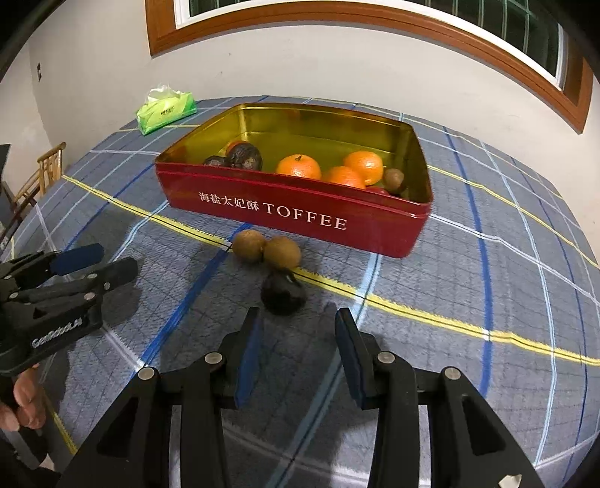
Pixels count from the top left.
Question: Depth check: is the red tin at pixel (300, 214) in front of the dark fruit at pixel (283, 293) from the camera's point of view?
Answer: No.

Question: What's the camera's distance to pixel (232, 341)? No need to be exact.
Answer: Around 9 centimetres.

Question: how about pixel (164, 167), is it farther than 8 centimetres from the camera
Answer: Yes.

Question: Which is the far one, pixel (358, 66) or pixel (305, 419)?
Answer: Pixel (358, 66).

